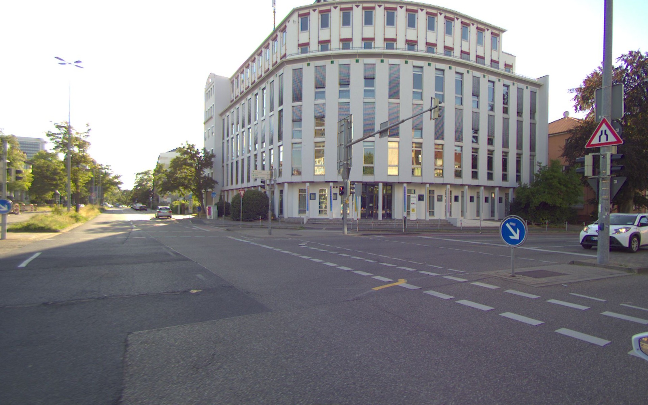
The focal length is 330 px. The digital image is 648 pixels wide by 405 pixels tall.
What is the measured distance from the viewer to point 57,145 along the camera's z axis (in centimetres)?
3505

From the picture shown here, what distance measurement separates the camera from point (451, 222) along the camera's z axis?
107ft

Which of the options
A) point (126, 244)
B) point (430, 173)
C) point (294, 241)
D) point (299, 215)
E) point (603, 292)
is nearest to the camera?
point (603, 292)

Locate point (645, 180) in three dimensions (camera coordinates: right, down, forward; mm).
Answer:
(30238, -2280, 31459)

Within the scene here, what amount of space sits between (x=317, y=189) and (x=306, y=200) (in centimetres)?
195

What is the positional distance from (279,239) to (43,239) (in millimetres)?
9057

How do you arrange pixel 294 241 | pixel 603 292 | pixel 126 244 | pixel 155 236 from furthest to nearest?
pixel 155 236, pixel 294 241, pixel 126 244, pixel 603 292

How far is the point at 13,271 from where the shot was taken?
6878 mm

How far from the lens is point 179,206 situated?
5979 centimetres

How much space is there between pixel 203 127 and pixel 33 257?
53.8m

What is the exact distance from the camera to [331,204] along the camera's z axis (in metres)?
33.9

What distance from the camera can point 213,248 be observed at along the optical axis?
11136mm

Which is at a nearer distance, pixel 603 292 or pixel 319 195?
pixel 603 292

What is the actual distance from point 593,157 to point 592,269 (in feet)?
106

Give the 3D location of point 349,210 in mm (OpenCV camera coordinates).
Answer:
(2363, 495, 33737)

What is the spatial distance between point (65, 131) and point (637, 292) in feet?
149

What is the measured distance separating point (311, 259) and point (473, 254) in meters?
5.39

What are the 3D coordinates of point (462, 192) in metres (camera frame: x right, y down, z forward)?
(14.16, -1.29, 34.65)

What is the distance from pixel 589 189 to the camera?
113 ft

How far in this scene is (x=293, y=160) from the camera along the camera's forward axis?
1355 inches

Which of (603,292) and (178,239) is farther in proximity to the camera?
(178,239)

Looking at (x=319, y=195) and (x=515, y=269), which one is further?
(x=319, y=195)

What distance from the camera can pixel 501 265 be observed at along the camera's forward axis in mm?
8626
